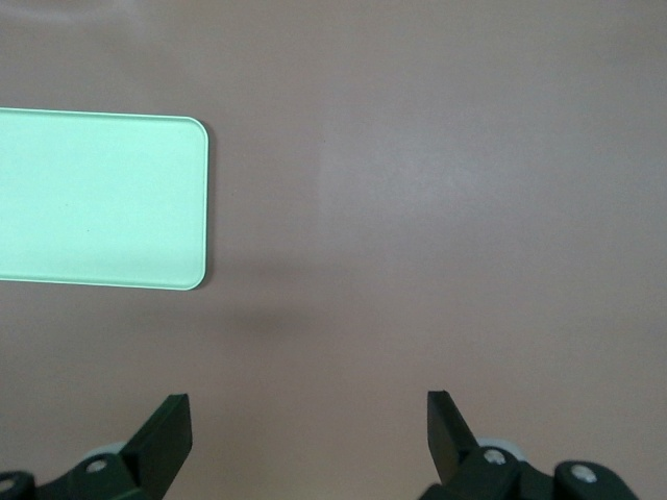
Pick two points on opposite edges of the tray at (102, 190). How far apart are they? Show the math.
Real size ≈ 26.8 cm
Opposite edges: (98, 284), (106, 113)
Size in pixels = √((106 − 98)² + (284 − 113)²) = 171 px
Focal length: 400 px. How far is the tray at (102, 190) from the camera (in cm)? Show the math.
Depth = focal length × real size ÷ size in pixels = 400 × 26.8 ÷ 171 = 62.7 cm
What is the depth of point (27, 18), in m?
0.60
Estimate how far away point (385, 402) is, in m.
0.66
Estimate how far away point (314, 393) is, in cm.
65.7
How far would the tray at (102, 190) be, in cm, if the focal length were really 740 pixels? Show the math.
Depth = focal length × real size ÷ size in pixels = 740 × 26.8 ÷ 171 = 116.0 cm
